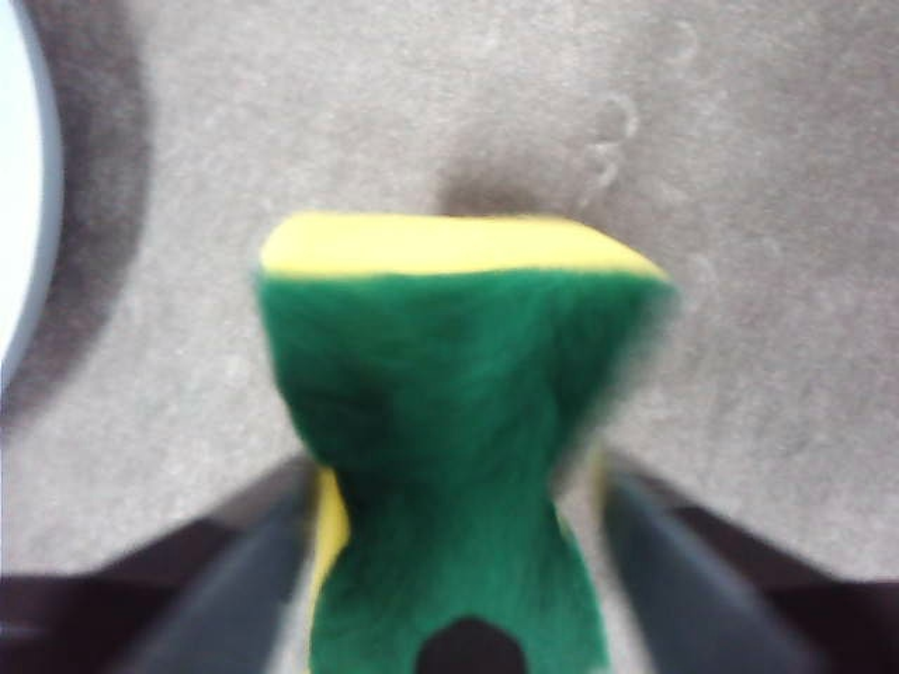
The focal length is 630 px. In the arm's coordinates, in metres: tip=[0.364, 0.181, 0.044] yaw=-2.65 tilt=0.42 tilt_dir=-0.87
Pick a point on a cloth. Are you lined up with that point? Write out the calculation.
Cloth: pixel (450, 450)
Spot straight below the gripper: (460, 457)
Error right in the picture ≈ -0.001 m
Error up in the picture ≈ 0.003 m
Picture right, in the arm's axes = (cos(yaw), sin(yaw)) = (cos(-2.65), sin(-2.65)) = (-0.882, -0.472)
Picture up, in the arm's axes = (-sin(yaw), cos(yaw)) = (0.472, -0.882)
Move = error right × picture right + error up × picture up = -0.001 × (-0.882, -0.472) + 0.003 × (0.472, -0.882) = (0.002, -0.002) m
New position = tip + move = (0.364, 0.181) + (0.002, -0.002) = (0.366, 0.179) m
Length of the move = √(0.002² + (-0.002)²) = 0.003 m
Lined up (within 0.02 m)? 0.003 < 0.02, so yes
